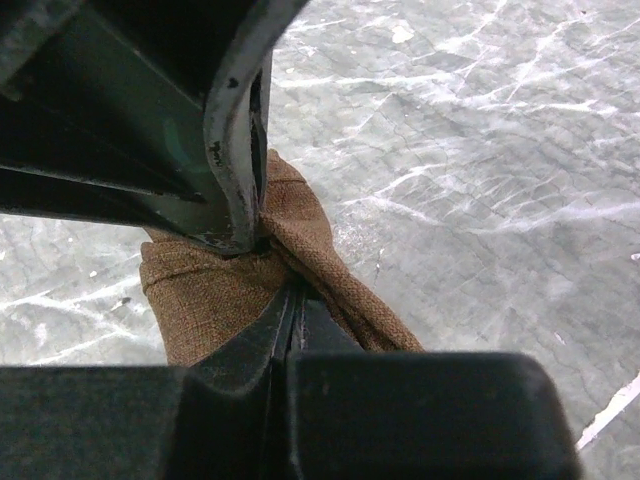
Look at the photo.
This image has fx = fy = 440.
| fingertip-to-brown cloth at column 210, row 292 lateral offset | 0.032 meters to the left. |
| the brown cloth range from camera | 0.154 meters. |
